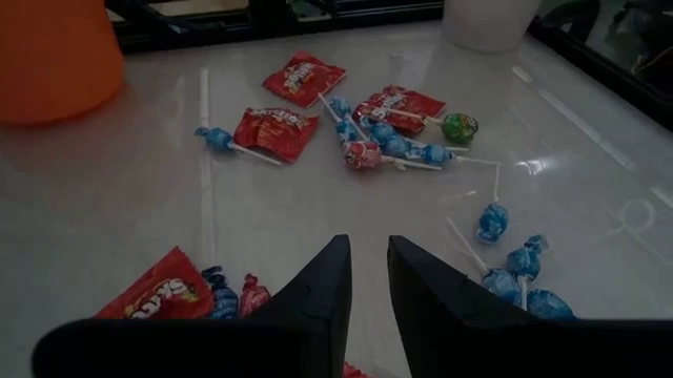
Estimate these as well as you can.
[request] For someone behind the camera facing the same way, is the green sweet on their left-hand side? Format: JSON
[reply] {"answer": "no"}
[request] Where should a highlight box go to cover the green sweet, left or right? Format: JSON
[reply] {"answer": "right"}
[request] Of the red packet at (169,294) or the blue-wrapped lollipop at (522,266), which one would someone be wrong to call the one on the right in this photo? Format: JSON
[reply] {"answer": "the red packet"}
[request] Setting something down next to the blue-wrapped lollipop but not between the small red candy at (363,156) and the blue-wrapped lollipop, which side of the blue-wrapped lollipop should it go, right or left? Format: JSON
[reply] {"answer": "right"}
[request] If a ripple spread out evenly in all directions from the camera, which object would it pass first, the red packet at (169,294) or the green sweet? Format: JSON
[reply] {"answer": "the red packet"}
